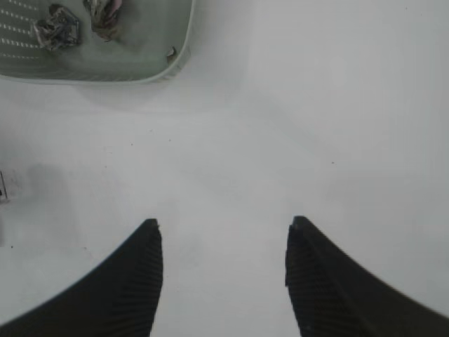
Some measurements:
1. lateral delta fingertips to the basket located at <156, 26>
2.1 inches to the left
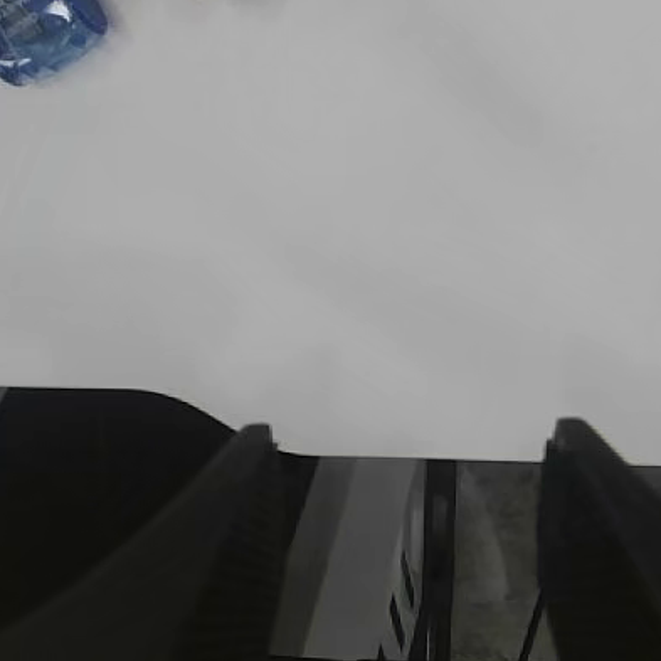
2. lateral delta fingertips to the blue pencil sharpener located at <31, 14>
4.3 inches to the left
